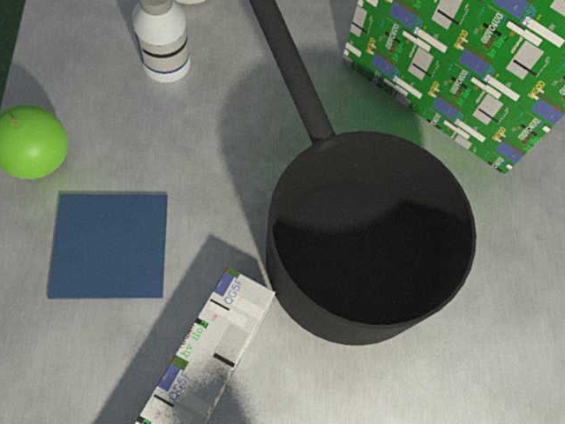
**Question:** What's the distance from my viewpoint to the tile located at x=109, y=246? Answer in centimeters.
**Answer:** about 55.3cm

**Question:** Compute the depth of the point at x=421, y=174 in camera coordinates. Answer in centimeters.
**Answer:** about 53.8cm

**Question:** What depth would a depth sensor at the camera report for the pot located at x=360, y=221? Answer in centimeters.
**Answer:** about 58.2cm

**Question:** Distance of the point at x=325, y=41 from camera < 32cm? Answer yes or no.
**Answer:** no

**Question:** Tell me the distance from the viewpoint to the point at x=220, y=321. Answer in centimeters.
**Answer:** about 50.3cm

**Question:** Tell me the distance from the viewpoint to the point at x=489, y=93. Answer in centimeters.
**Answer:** about 54.3cm

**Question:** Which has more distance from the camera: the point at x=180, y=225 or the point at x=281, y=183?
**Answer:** the point at x=180, y=225

